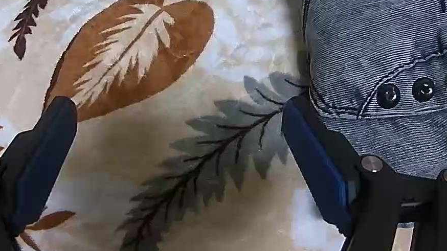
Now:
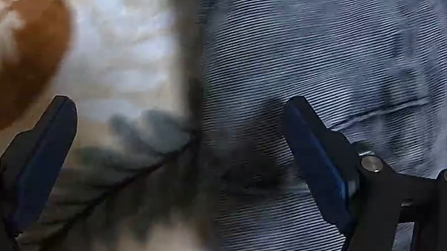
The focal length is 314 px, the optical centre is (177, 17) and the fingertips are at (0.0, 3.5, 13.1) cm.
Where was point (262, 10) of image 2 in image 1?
out of view
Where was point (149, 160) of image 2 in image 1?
[271, 108]
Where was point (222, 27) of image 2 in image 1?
[313, 9]
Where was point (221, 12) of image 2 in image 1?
out of view
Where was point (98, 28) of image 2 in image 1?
[232, 21]
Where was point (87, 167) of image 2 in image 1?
[224, 114]
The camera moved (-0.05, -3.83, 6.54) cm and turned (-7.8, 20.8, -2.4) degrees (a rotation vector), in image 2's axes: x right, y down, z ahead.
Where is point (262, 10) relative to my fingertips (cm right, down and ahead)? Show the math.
Same point in image 1: out of view, so can't triangulate
Depth by eye ≈ 13.7 cm
Right of the camera = (x − centre x) × depth / focal length = (262 − 177) × 13.7 / 314 = 3.7 cm
Down from the camera = (y − centre y) × depth / focal length = (10 − 17) × 13.7 / 314 = -0.3 cm
Offset = (right, down, depth) − fingertips = (3.7, -0.3, 13.7) − (0.0, 3.5, 13.1) = (3.7, -3.8, 0.6) cm
Between the fingers? no
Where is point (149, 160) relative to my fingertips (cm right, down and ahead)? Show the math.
Same point in image 1: (271, 108)
Lens distortion: large, but it mostly cancels out here
Without the rotation = (271, 108) rotated by (7.8, -20.8, 2.4) degrees = (150, 62)
Parallax in y = 62 − 160 = -98 px
Pixels from centre = 62 − 17 = 45 px
Depth = (focal length × move down − pixels from centre × move ahead) / parallax = (314 × (-3.83) − 45 × 6.54) / (-98) = (-1202.62 − 294.3) / (-98) = -1496.92 / (-98) = 15.3 cm
Right of the camera ≈ -1.5 cm
Down from the camera ≈ 7.5 cm
Offset = (right, down, depth) − fingertips = (-1.5, 7.5, 15.3) − (0.0, 3.5, 13.1) = (-1.5, 4.0, 2.2) cm
Between the fingers? no
